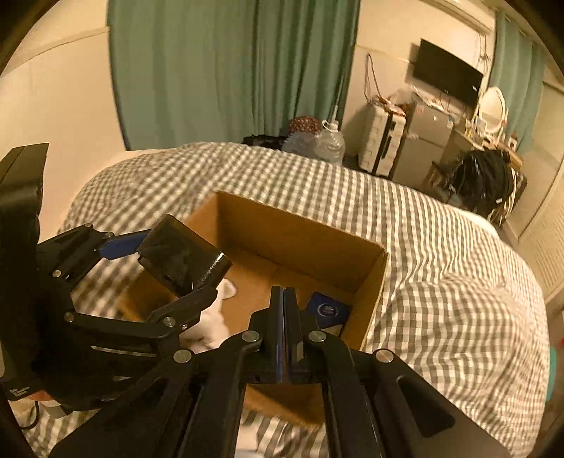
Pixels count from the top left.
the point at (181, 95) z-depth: 93 cm
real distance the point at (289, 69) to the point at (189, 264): 223 cm
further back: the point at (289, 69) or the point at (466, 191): the point at (289, 69)
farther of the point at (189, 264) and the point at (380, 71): the point at (380, 71)
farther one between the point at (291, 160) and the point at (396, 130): the point at (396, 130)
